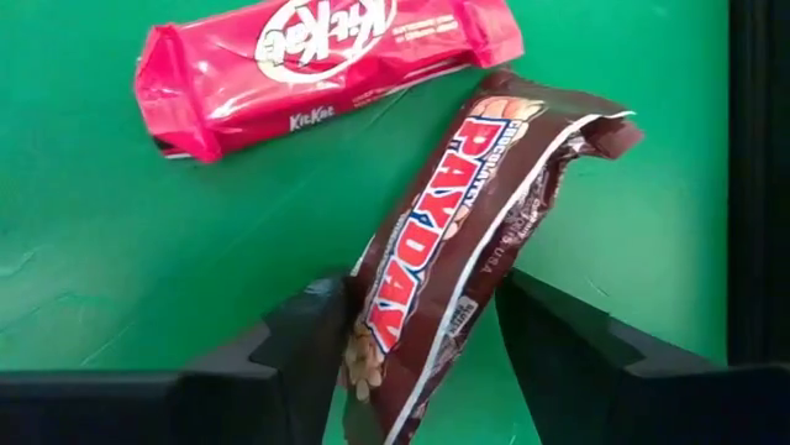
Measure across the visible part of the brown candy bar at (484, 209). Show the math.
Real span ≈ 8.6 cm
Edge pixels: (349, 390), (574, 91)
Span in pixels = sqrt((574 - 349)^2 + (390 - 91)^2) = 374 px
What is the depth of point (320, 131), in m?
0.104
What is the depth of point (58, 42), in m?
0.096
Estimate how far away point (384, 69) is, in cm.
9.1
